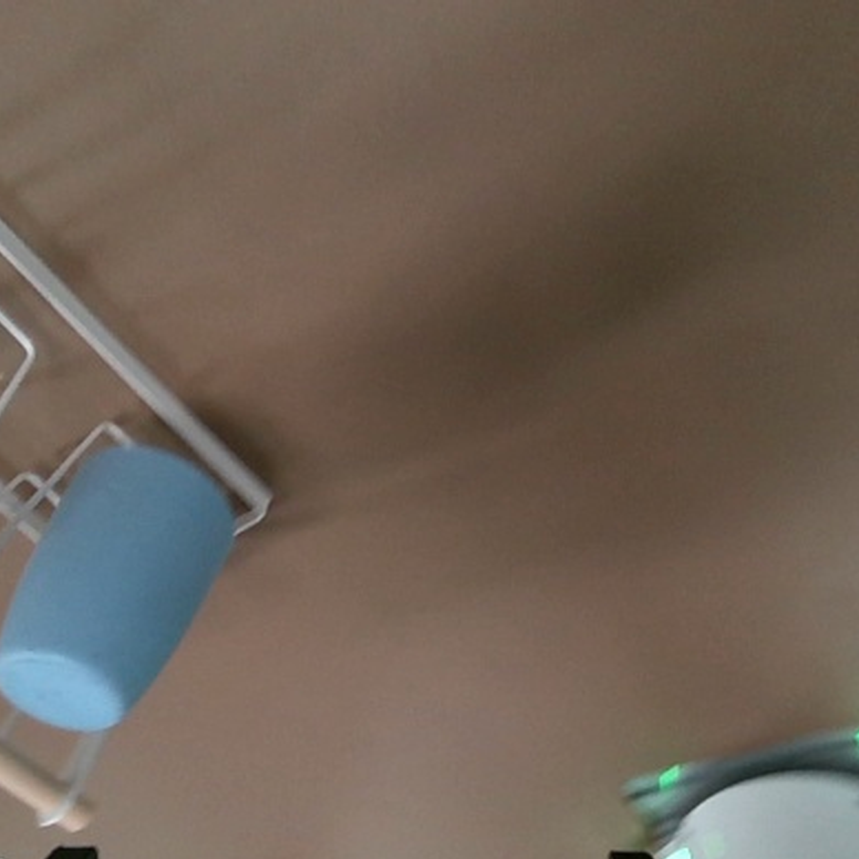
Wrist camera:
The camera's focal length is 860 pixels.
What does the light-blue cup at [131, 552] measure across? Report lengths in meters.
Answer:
Probably around 0.067 m.
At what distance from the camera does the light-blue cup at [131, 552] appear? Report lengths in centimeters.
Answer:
Roughly 33.7 cm from the viewpoint.
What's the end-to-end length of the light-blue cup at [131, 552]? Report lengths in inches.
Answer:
Around 4.7 in long.
